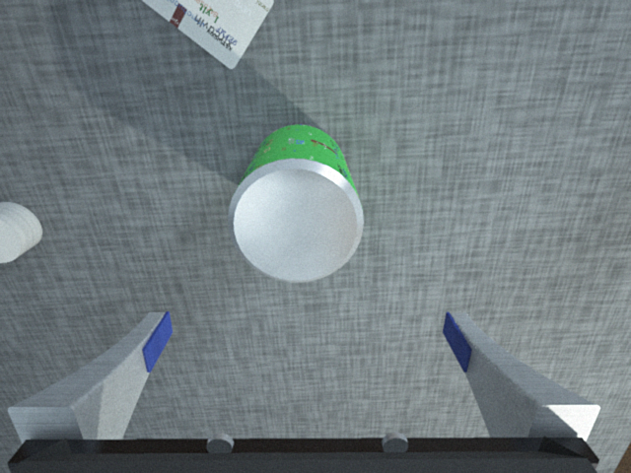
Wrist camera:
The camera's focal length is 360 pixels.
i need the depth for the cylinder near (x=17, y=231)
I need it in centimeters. About 28.2 cm.
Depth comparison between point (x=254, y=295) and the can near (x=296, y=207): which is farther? Point (x=254, y=295), by depth.
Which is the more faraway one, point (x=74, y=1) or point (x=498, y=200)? Probably point (x=498, y=200).
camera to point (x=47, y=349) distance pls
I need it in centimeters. That's 36.8 cm.
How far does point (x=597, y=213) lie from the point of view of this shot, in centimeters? It's roughly 31.2 cm from the lens.
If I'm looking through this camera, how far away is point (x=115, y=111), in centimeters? That's 26.6 cm.
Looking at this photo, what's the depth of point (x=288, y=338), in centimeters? 36.9 cm or so.
